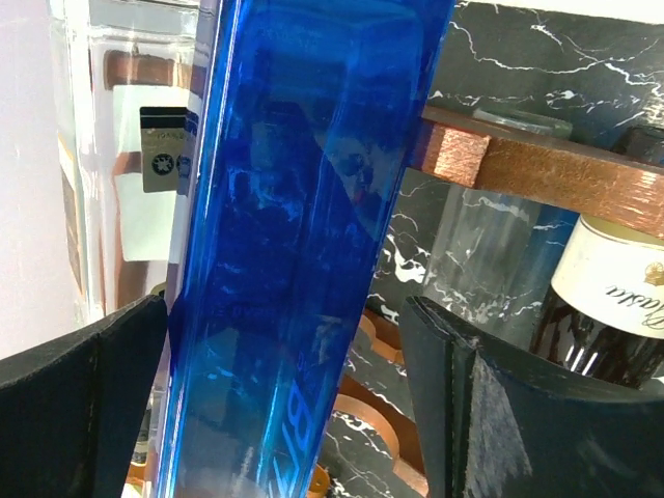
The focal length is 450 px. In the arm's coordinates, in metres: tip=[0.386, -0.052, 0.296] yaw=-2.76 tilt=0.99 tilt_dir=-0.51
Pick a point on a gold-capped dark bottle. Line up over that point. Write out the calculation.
Gold-capped dark bottle: pixel (632, 284)
Spot straight below the gripper: (284, 306)
Error right in the image: about 0.072 m
Error up in the image: about -0.015 m, ignoring height (the point only appears above the landing spot because of the viewpoint)
Image right, in the arm's axes = (cos(yaw), sin(yaw)) = (cos(-2.76), sin(-2.76)) = (-0.928, -0.372)
Image up, in the arm's axes = (-sin(yaw), cos(yaw)) = (0.372, -0.928)
Move = error right * image right + error up * image up = 0.072 * (-0.928, -0.372) + (-0.015) * (0.372, -0.928) = (-0.072, -0.013) m
New position = tip + move = (0.386, -0.052) + (-0.072, -0.013) = (0.314, -0.065) m
Length of the move = sqrt((-0.072)^2 + (-0.013)^2) = 0.073 m
Lined up to begin with (within 0.02 m)? 0.073 >= 0.02, so no
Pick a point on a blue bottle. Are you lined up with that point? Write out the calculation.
Blue bottle: pixel (324, 64)
Spot straight below the gripper: (284, 306)
Error right in the image: about 0.028 m
Error up in the image: about 0.070 m
Image right, in the arm's axes = (cos(yaw), sin(yaw)) = (cos(-2.76), sin(-2.76)) = (-0.928, -0.372)
Image up, in the arm's axes = (-sin(yaw), cos(yaw)) = (0.372, -0.928)
Move = error right * image right + error up * image up = 0.028 * (-0.928, -0.372) + 0.070 * (0.372, -0.928) = (0.000, -0.075) m
New position = tip + move = (0.386, -0.052) + (0.000, -0.075) = (0.386, -0.127) m
Length of the move = sqrt(0.000^2 + (-0.075)^2) = 0.075 m
Lined up (within 0.02 m)? 0.075 >= 0.02, so no
